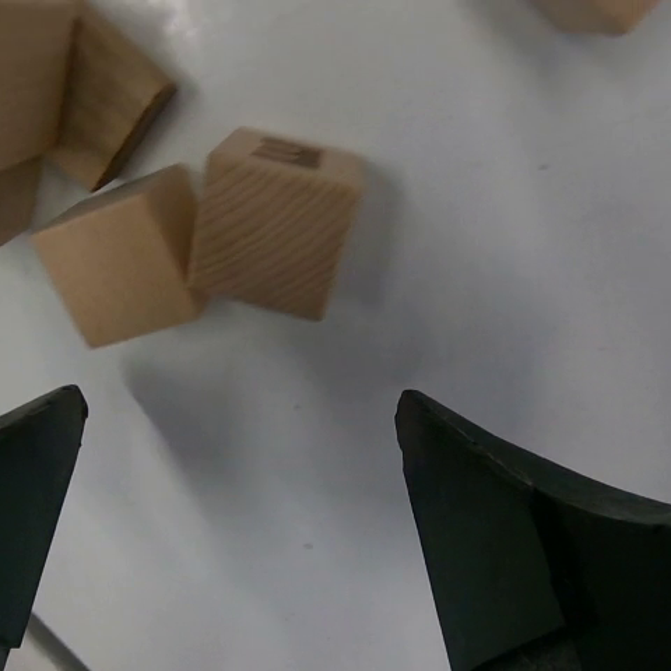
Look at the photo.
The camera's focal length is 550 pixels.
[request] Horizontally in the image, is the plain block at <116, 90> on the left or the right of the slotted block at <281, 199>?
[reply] Left
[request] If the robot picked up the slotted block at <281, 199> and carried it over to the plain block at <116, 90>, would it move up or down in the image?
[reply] Up
